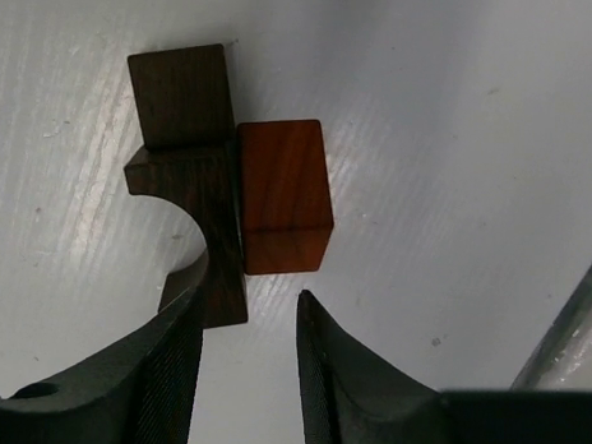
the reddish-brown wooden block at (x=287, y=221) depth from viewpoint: 15.9 cm
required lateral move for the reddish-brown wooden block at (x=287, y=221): Right
